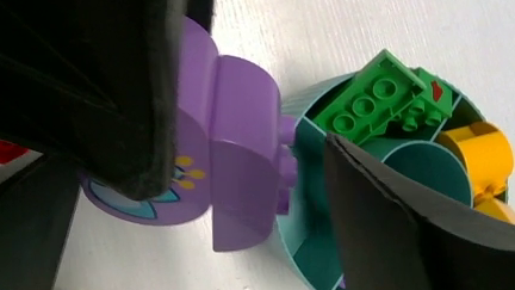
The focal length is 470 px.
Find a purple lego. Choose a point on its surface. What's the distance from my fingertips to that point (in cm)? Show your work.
Where the fingertips would meet: pixel (202, 145), depth ~ 14.9 cm
Purple lego: pixel (236, 166), depth ~ 12.4 cm
Ahead = object depth - fingertip depth = 12.4 - 14.9 = -2.5 cm
Right of the fingertips ~ 1.0 cm
Down from the fingertips ~ 0.3 cm
Straight-line distance = sqrt(ahead**2 + right**2 + down**2) = sqrt((-2.5)**2 + 1.0**2 + 0.3**2) = 2.7 cm
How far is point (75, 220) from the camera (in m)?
0.329
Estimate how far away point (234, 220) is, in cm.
14.2
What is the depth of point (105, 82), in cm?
8.9
